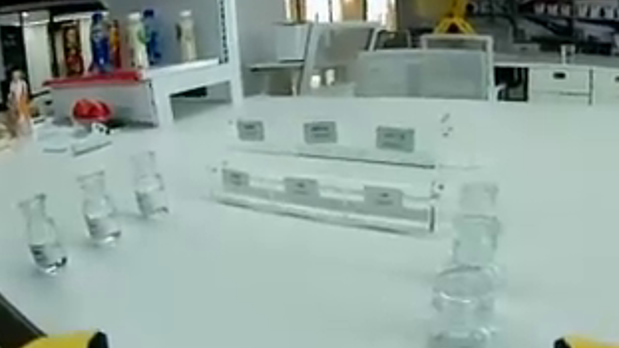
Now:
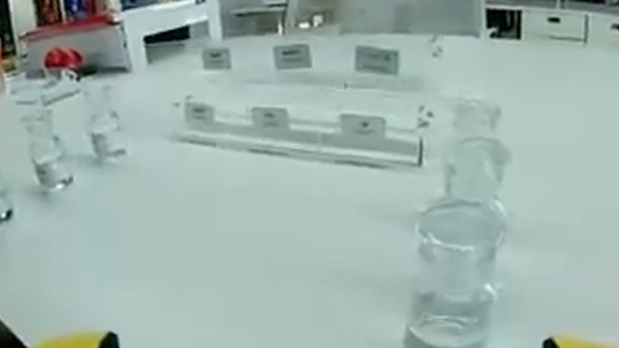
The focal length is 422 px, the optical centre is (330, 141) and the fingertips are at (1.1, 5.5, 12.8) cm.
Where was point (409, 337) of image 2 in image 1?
out of view
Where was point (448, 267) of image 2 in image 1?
[452, 314]
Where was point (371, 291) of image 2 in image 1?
[395, 336]
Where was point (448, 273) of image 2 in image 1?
[452, 318]
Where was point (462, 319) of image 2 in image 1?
out of view
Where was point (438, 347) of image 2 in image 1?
out of view
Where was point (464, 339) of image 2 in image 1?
out of view
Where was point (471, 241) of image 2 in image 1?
[470, 296]
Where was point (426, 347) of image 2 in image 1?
out of view
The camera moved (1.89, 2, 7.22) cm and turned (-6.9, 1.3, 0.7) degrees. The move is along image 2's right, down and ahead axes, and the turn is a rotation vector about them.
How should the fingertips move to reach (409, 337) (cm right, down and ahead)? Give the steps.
In image 1: out of view, so can't triangulate
Estimated depth ≈ 18.7 cm
Right of the camera ≈ 3.8 cm
Down from the camera ≈ 9.6 cm
Offset = (right, down, depth) − fingertips = (3.8, 9.6, 18.7) − (1.1, 5.5, 12.8) = (2.7, 4.1, 5.9) cm
Between the fingers? no
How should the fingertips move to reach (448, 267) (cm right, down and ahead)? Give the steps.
In image 1: (452, 314)
Lens distortion: too large to triangulate
Estimated depth ≈ 16.9 cm
Right of the camera ≈ 5.0 cm
Down from the camera ≈ 5.4 cm
Offset = (right, down, depth) − fingertips = (5.0, 5.4, 16.9) − (1.1, 5.5, 12.8) = (3.9, -0.1, 4.1) cm
Between the fingers? no
